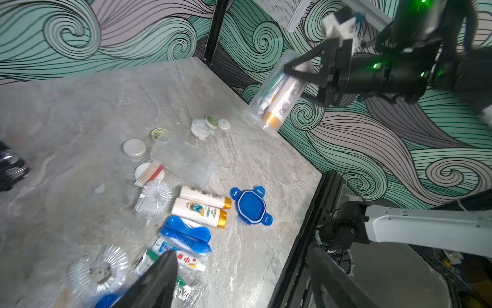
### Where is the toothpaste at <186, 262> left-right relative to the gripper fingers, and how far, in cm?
10.5 cm left.

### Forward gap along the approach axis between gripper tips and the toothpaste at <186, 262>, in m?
0.144 m.

